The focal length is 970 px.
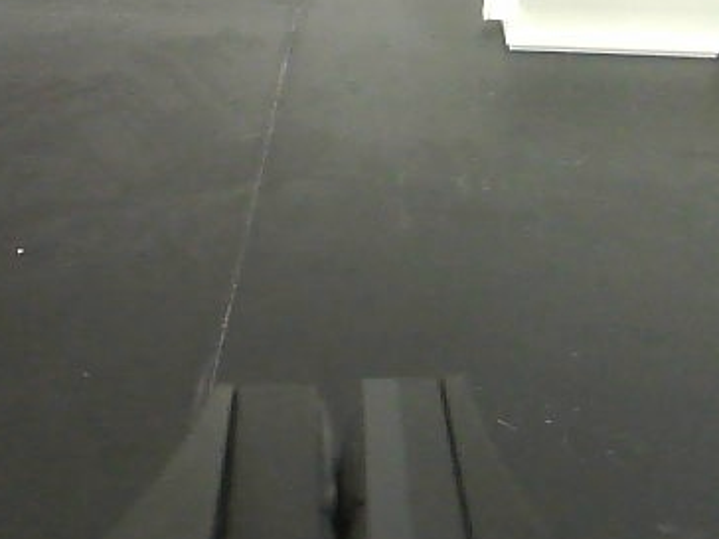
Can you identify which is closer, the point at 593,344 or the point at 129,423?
the point at 129,423

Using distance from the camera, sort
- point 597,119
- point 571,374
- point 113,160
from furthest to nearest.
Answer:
point 597,119, point 113,160, point 571,374

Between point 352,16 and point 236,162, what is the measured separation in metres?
0.21

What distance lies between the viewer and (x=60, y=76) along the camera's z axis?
1.814 ft

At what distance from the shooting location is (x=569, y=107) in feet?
1.76

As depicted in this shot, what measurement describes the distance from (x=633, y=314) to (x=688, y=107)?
0.20 meters

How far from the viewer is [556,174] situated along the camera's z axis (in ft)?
1.57

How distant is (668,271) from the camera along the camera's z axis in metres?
0.41

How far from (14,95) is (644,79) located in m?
0.36

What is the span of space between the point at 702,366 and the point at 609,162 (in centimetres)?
15.1

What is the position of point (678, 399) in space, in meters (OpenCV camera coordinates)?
(0.112, 0.046, 0.351)

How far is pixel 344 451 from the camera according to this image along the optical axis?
10.1 cm

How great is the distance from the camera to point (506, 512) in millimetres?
89

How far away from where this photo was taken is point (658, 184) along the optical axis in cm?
47.3

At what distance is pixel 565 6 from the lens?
1.900ft

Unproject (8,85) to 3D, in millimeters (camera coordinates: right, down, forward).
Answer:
(-198, -104, 540)

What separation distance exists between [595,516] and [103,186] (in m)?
0.27

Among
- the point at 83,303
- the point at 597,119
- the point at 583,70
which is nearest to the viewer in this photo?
the point at 83,303

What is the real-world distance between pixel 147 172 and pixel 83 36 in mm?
182

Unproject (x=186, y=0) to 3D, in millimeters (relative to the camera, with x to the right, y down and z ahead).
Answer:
(-118, -184, 655)

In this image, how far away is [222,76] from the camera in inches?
22.08

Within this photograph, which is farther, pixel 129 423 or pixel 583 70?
pixel 583 70

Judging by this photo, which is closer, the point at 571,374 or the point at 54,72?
the point at 571,374
